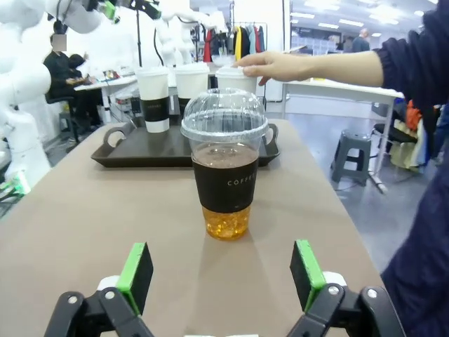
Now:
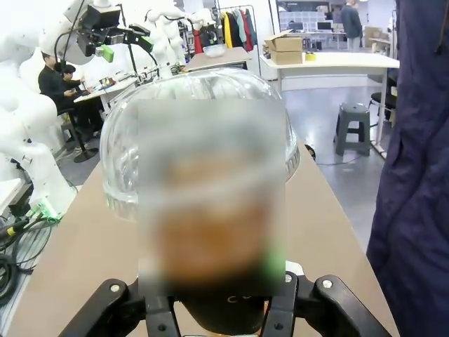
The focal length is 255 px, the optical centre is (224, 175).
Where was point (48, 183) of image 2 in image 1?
[27, 156]
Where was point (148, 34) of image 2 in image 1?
[157, 3]
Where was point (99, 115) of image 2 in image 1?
[97, 110]
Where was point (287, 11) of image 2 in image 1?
[300, 37]
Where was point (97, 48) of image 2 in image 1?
[99, 3]
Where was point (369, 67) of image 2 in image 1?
[376, 94]
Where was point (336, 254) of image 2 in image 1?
[344, 267]
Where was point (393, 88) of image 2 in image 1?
[397, 121]
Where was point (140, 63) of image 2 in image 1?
[147, 63]
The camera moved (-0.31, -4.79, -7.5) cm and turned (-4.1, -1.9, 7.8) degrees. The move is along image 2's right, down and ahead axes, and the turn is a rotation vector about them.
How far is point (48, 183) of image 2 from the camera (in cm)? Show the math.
Same point in image 1: (27, 156)
Lens distortion: too large to triangulate
Depth ~ 69.6 cm
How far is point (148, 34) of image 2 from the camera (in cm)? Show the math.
Same point in image 1: (157, 3)
Lens distortion: too large to triangulate
Depth ~ 45.8 cm
